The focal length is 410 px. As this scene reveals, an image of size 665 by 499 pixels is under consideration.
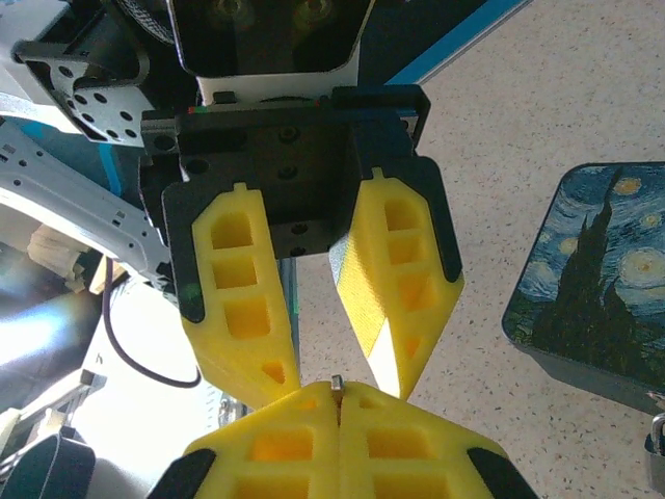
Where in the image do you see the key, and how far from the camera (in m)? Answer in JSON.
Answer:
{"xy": [337, 385], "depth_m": 0.086}

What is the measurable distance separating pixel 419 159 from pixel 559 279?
15.5cm

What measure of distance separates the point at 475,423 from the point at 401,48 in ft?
1.880

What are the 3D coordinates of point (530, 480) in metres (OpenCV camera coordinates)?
(0.125, 0.145, 0.256)

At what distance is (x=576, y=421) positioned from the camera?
257mm

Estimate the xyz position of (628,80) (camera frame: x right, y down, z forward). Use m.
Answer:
(0.265, -0.156, 0.363)

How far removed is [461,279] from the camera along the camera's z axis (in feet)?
0.388

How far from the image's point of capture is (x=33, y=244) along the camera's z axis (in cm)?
295.0

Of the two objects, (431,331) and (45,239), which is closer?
(431,331)

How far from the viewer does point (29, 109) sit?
0.231m

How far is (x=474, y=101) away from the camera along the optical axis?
1.604 ft

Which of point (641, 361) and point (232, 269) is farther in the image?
point (641, 361)

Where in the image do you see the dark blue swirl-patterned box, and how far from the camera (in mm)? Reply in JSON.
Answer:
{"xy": [591, 274], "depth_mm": 224}

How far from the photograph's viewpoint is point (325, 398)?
8.1 cm

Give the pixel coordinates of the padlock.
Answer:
[655,437]

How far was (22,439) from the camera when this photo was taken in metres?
0.842

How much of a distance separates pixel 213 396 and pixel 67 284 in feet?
10.887

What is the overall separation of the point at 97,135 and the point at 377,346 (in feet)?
0.663

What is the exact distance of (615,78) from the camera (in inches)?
14.68
